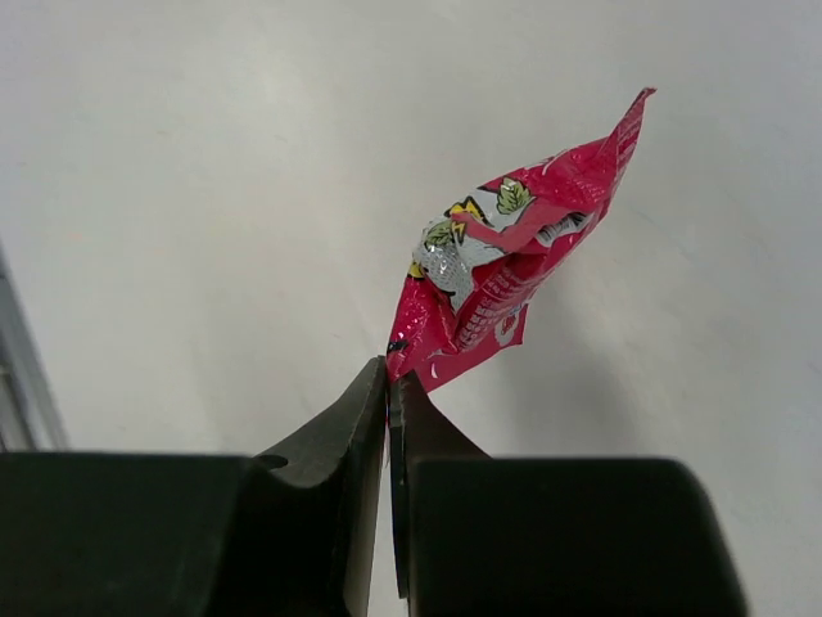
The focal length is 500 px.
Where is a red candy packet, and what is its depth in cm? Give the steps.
Position in the image: (483, 256)
Edge pixels: (467, 197), (561, 260)
Apparent span = √((561 − 467)² + (260 − 197)²) = 113 px
Actual span ≈ 2.6 cm
Distance from the camera = focal length × actual span / apparent span = 500 × 2.6 / 113 = 11.5 cm
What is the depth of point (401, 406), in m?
0.105
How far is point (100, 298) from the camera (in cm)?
28.9
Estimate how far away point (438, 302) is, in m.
0.125
